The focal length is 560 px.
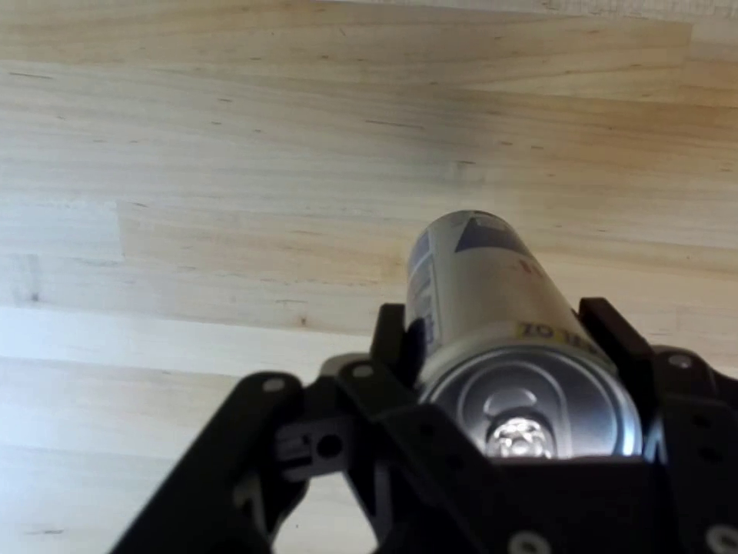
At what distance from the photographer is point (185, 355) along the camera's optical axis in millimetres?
339

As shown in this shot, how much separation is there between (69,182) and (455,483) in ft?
0.954

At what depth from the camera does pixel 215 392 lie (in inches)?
13.65

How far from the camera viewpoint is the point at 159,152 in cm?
29.2

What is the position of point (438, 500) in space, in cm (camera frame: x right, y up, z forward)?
(1.0, -3.2, 8.0)

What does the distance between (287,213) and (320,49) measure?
0.083 metres

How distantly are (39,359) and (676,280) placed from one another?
1.210 ft

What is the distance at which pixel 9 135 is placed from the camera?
29.7 centimetres

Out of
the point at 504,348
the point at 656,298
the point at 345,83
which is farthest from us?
the point at 656,298

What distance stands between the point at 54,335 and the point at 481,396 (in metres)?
0.303

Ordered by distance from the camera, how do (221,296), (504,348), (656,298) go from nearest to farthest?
1. (504,348)
2. (656,298)
3. (221,296)

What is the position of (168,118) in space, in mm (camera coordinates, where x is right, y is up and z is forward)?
(-100, 79, 285)

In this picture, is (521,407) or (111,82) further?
(111,82)

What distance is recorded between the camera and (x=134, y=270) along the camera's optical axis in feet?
1.051

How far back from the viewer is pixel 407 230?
11.58 inches

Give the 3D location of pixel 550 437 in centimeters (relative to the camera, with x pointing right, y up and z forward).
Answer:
(4.1, -3.7, 12.7)

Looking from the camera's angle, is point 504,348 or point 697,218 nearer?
point 504,348

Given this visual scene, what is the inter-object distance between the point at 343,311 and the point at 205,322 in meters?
0.081

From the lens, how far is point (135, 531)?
8.3cm

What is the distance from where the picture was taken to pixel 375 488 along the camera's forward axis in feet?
0.353

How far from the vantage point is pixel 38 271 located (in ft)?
1.072

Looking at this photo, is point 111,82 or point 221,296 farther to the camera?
point 221,296

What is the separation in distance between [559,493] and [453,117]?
0.212 m
